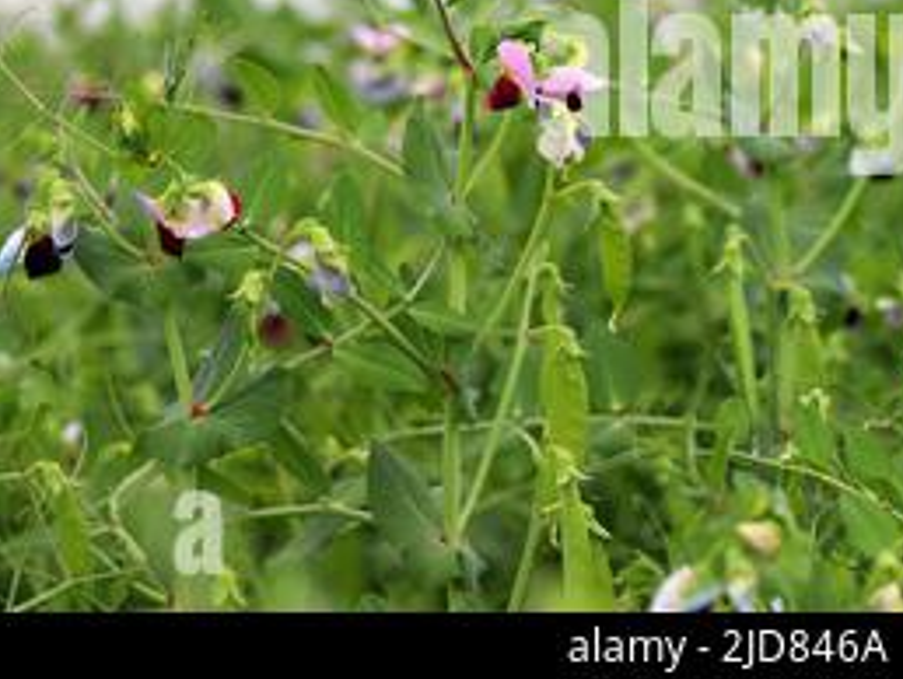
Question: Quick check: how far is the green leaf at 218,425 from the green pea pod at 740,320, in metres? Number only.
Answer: 0.152

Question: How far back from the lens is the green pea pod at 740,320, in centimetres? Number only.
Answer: 96.1

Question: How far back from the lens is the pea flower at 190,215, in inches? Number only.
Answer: 35.2

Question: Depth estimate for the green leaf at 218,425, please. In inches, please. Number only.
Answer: 36.6

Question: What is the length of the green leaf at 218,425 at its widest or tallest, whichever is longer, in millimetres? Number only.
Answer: 43

